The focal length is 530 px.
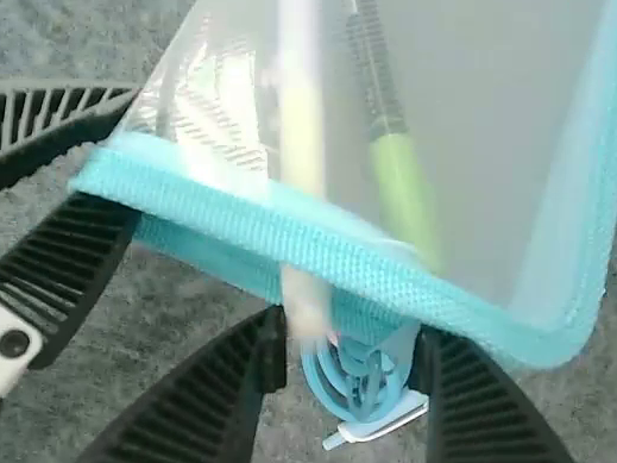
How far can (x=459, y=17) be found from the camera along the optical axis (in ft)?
0.695

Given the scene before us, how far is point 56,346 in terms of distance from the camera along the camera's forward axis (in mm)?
116

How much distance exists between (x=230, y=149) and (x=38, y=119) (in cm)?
4.5

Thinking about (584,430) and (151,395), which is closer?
(151,395)

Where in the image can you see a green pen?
(400, 182)

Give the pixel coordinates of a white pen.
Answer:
(298, 135)

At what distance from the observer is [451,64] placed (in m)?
0.209

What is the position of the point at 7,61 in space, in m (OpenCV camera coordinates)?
(-0.124, -0.070, 0.229)

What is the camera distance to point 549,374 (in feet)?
0.809

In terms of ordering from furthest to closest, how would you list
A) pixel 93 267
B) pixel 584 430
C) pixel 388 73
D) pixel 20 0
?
pixel 584 430, pixel 20 0, pixel 388 73, pixel 93 267

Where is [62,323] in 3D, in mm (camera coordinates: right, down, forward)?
(-52, 20, 117)

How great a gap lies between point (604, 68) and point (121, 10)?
0.199 m

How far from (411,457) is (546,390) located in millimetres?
71

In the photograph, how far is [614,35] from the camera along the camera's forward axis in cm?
22.0

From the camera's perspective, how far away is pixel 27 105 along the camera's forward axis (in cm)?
13.0

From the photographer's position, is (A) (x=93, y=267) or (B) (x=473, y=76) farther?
(B) (x=473, y=76)

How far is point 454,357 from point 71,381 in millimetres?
199

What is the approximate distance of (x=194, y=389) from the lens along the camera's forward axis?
0.098m

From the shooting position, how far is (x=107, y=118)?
0.141 metres
